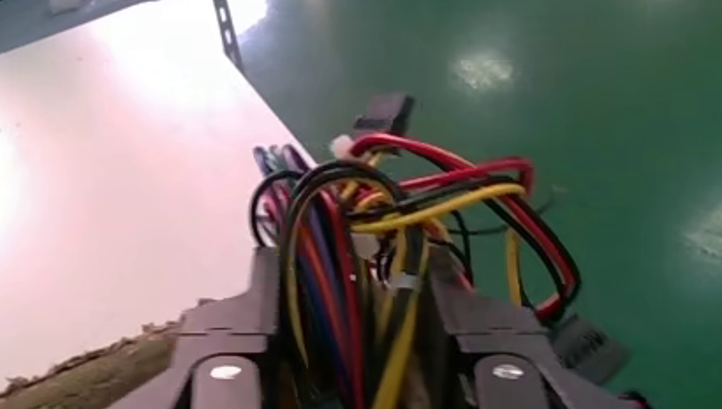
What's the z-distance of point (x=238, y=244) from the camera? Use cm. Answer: 57.4
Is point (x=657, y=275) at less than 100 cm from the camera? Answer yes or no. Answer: no
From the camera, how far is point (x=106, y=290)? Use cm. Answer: 54.9
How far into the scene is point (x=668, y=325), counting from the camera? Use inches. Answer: 51.1
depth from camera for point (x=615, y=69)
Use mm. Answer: 1815
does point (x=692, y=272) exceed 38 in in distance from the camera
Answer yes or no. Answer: yes
